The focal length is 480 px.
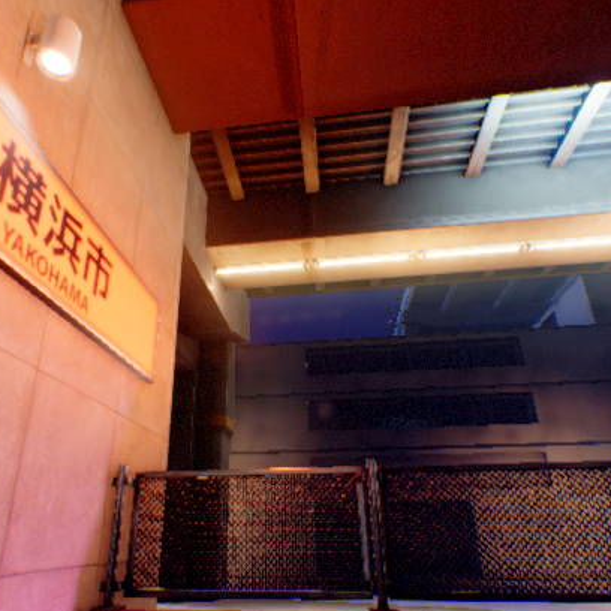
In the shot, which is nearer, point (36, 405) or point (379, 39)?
point (36, 405)

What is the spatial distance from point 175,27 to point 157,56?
0.51 meters

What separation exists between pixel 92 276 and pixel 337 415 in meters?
22.8

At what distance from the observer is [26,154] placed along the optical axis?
360 centimetres

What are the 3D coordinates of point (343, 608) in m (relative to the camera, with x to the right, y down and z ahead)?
(0.84, 6.94, 10.64)

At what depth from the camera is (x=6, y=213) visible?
10.8 ft

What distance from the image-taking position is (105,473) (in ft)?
15.1

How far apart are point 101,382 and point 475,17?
6.42 metres

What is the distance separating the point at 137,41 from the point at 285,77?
81.8 inches

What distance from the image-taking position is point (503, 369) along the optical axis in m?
25.6

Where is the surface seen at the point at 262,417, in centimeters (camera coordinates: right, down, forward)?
(-236, 602, 2519)

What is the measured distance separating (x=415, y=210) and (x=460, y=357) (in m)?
18.0

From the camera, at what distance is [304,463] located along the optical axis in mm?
24018

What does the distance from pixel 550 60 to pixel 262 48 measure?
4.02 m

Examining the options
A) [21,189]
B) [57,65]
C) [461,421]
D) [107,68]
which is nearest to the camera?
[21,189]

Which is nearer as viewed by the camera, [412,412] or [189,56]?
[189,56]

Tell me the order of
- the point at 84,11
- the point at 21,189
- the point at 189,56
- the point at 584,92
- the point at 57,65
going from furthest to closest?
1. the point at 584,92
2. the point at 189,56
3. the point at 84,11
4. the point at 57,65
5. the point at 21,189

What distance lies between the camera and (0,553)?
3021 millimetres

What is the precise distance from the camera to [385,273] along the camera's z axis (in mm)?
12426

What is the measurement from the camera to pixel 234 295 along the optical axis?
13994mm

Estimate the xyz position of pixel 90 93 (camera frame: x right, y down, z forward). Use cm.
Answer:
(-227, -221, 500)

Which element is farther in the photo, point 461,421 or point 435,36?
point 461,421

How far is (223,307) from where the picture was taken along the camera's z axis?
490 inches
